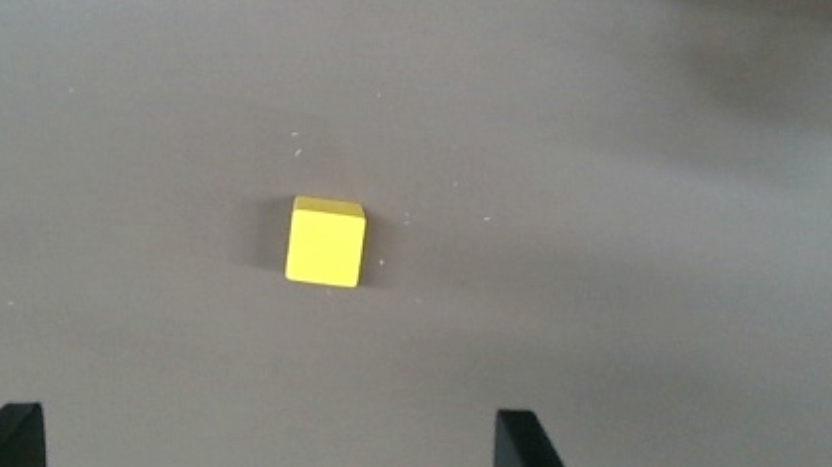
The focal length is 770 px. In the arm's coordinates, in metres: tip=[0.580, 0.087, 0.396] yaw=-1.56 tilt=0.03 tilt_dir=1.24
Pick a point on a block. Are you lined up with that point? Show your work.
Block: at (327, 240)
Going straight down, the gripper lands at: (323, 172)
Gap right in the image ≈ 0.004 m
Gap up in the image ≈ -0.041 m
Image right, in the arm's axes = (cos(yaw), sin(yaw)) = (cos(-1.56), sin(-1.56)) = (0.011, -1.000)
Image up, in the arm's axes = (-sin(yaw), cos(yaw)) = (1.000, 0.011)
Move = gap right · image right + gap up · image up = 0.004 · (0.011, -1.000) + (-0.041) · (1.000, 0.011) = (-0.041, -0.004) m
Goal = tip + move = (0.580, 0.087) + (-0.041, -0.004) = (0.539, 0.083) m
Length of the move = √((-0.041)² + (-0.004)²) = 0.041 m
Lined up (within 0.02 m)? 0.041 ≥ 0.02, so no
